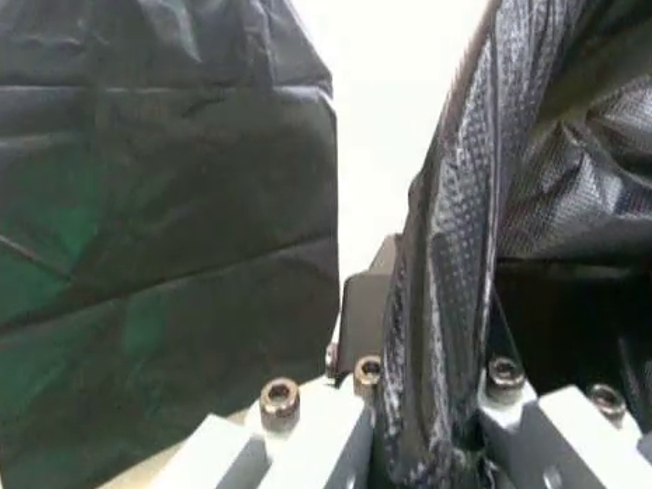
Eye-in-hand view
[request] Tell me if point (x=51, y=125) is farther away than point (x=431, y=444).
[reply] Yep.
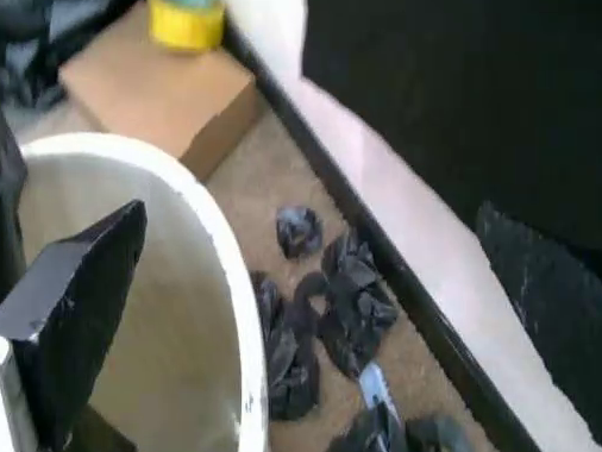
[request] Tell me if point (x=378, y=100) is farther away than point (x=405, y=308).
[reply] Nope.
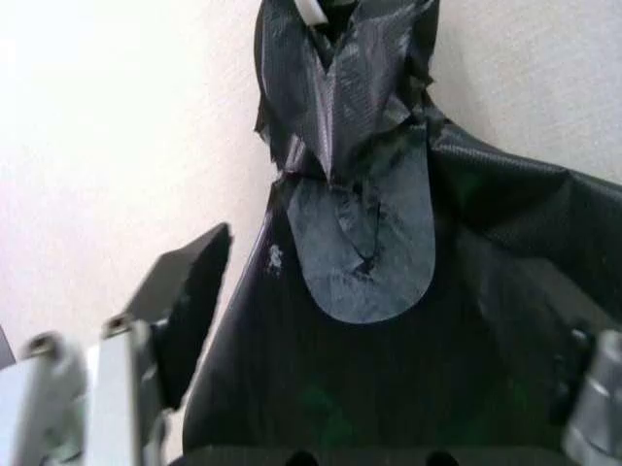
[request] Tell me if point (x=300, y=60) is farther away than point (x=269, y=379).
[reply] Nope.
